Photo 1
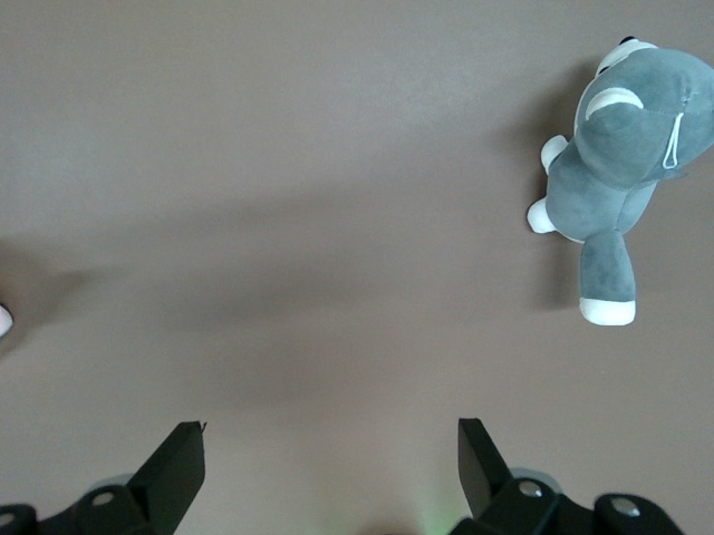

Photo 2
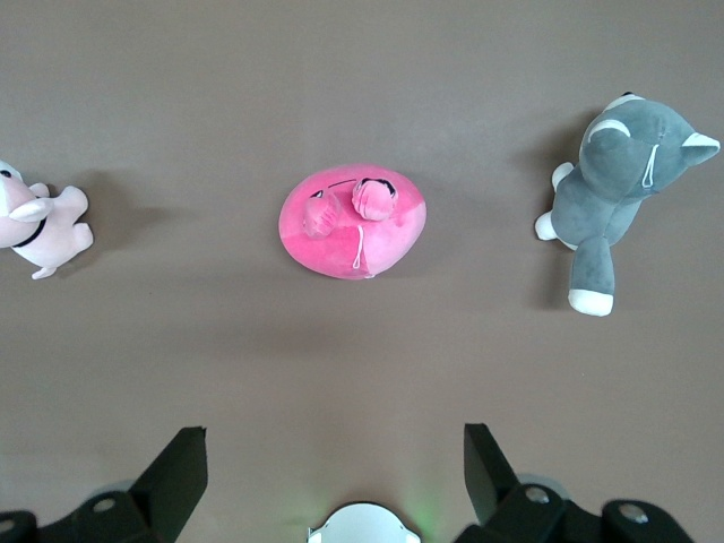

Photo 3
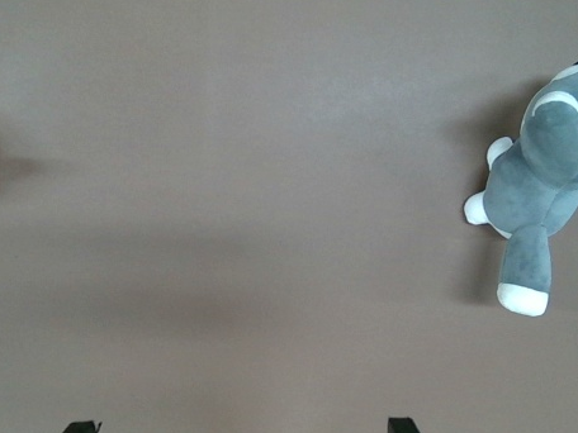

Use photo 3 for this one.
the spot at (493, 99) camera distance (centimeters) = 61.8
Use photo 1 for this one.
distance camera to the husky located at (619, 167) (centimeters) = 38.5
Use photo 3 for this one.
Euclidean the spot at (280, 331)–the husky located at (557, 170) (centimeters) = 38.0
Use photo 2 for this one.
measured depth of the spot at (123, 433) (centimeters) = 72.4
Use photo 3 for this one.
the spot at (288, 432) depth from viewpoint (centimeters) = 67.6
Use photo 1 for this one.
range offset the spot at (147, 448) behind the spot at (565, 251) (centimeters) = 8.1
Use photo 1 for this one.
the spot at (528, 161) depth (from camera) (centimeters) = 50.4
